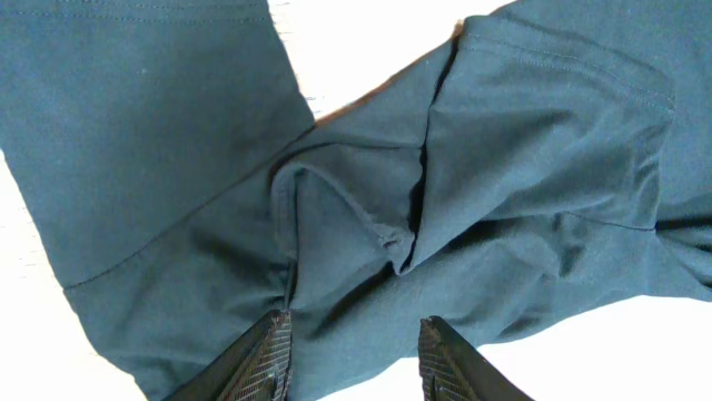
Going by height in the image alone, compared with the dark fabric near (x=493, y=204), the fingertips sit lower.
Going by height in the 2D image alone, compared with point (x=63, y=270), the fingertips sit lower.
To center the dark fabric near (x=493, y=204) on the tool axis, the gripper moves 8.9 cm to the right and 3.3 cm down.
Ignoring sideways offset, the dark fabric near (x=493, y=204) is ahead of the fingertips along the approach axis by 14.1 cm.
